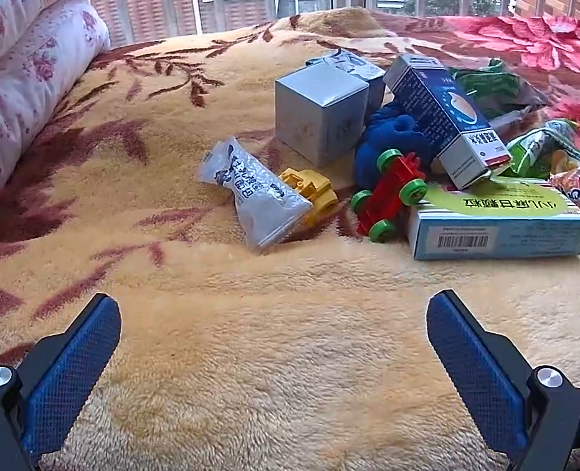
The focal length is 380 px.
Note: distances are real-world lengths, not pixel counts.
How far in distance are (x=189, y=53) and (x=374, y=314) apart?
0.485m

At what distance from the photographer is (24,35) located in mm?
345

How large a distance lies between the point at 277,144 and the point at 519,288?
0.792 ft

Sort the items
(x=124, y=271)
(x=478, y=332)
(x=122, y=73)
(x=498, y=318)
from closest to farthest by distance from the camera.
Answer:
(x=478, y=332), (x=498, y=318), (x=124, y=271), (x=122, y=73)

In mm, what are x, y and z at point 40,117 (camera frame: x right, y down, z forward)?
(-294, -131, 365)

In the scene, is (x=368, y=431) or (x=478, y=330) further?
(x=368, y=431)

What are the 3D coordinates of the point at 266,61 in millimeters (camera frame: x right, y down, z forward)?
(-31, -238, 489)

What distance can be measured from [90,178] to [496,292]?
1.174 feet

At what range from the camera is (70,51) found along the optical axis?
16.33 inches

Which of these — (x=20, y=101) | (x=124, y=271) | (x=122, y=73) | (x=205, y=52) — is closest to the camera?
(x=124, y=271)

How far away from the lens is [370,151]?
27.3cm

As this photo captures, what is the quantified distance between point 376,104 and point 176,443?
34.6 centimetres

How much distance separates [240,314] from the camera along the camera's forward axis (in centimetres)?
21.2

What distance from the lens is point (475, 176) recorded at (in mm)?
245

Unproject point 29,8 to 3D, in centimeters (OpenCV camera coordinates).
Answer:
(-30.6, -25.7, 31.1)

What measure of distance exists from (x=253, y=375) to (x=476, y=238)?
6.38 inches

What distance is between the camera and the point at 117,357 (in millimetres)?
184

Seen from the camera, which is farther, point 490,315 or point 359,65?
point 359,65

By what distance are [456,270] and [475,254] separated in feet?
0.064

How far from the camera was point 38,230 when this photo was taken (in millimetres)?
282

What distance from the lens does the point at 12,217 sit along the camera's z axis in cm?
29.3

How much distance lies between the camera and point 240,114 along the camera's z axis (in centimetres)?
38.4

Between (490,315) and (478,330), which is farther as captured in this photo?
(490,315)
